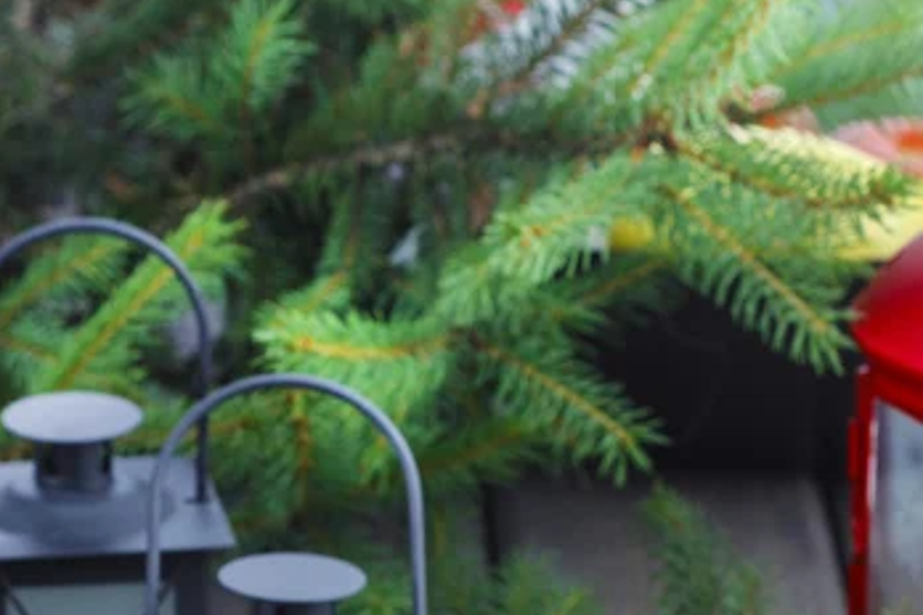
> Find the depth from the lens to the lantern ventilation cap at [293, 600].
about 0.915 m
